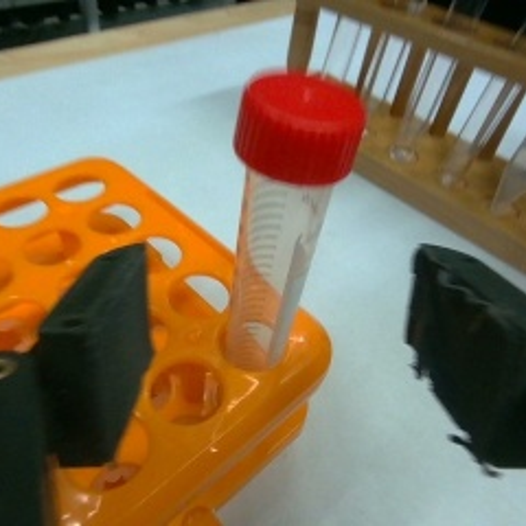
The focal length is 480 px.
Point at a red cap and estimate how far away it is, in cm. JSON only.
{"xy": [303, 115], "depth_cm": 7.5}
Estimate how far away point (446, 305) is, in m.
0.08
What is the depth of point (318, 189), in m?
0.08
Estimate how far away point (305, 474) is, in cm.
15.3
